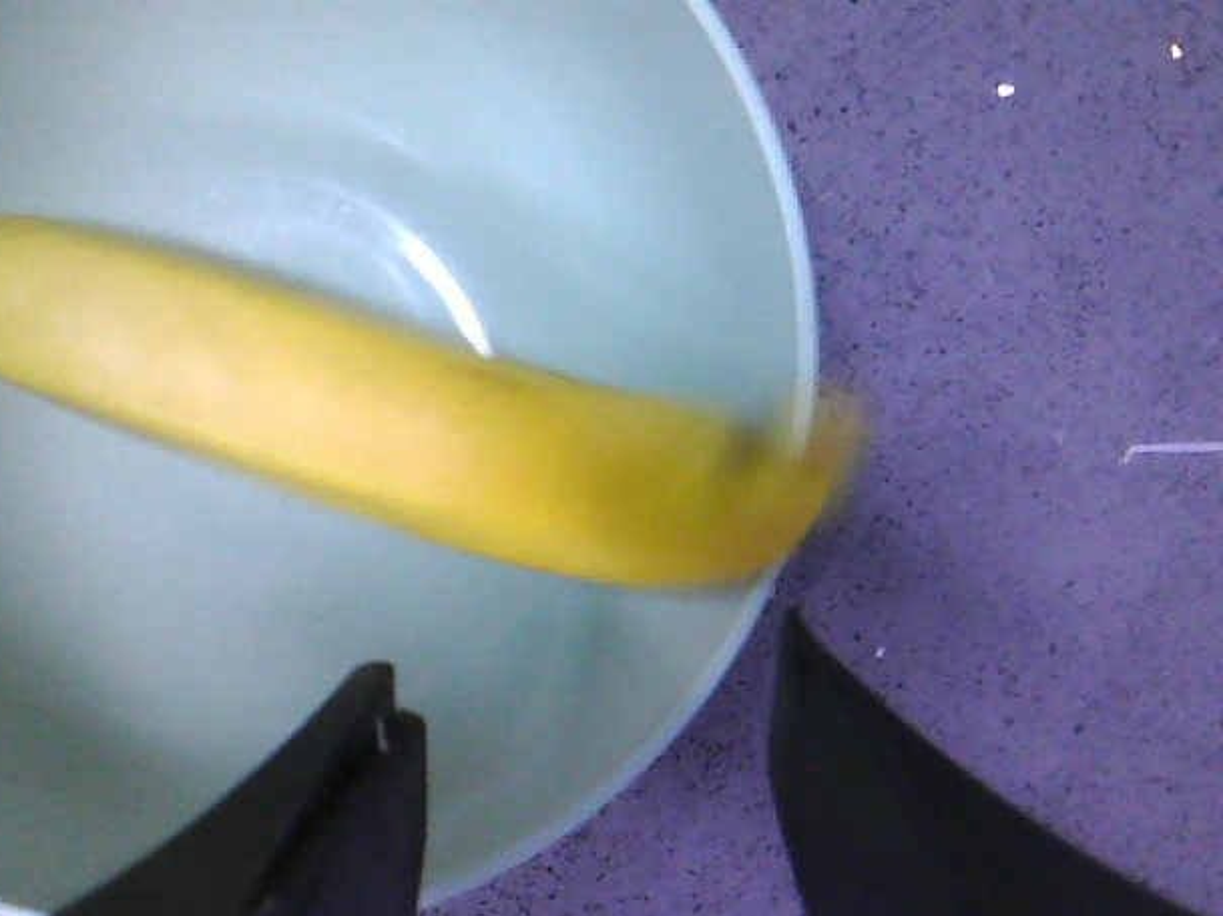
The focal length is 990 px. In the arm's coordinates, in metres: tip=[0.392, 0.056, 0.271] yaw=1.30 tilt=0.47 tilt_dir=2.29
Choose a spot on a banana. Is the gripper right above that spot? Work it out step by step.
Banana: at (493, 456)
Spot straight below the gripper: (464, 615)
Error right in the image ≈ 0.000 m
Error up in the image ≈ 0.035 m
Image right, in the arm's axes = (cos(yaw), sin(yaw)) = (cos(1.30), sin(1.30)) = (0.267, 0.964)
Image up, in the arm's axes = (-sin(yaw), cos(yaw)) = (-0.964, 0.267)
Move = error right × image right + error up × image up = 0.000 × (0.267, 0.964) + 0.035 × (-0.964, 0.267) = (-0.034, 0.009) m
Goal = tip + move = (0.392, 0.056) + (-0.034, 0.009) = (0.358, 0.065) m
Distance to move = √((-0.034)² + 0.009²) = 0.035 m
Lined up (within 0.02 m)? 0.035 ≥ 0.02, so no
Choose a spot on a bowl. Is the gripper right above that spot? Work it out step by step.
Bowl: at (551, 181)
Spot straight below the gripper: (464, 615)
Error right in the image ≈ 0.021 m
Error up in the image ≈ 0.100 m
Image right, in the arm's axes = (cos(yaw), sin(yaw)) = (cos(1.30), sin(1.30)) = (0.267, 0.964)
Image up, in the arm's axes = (-sin(yaw), cos(yaw)) = (-0.964, 0.267)
Move = error right × image right + error up × image up = 0.021 × (0.267, 0.964) + 0.100 × (-0.964, 0.267) = (-0.091, 0.047) m
Goal = tip + move = (0.392, 0.056) + (-0.091, 0.047) = (0.301, 0.103) m
Distance to move = √((-0.091)² + 0.047²) = 0.102 m
Lined up (within 0.02 m)? 0.102 ≥ 0.02, so no
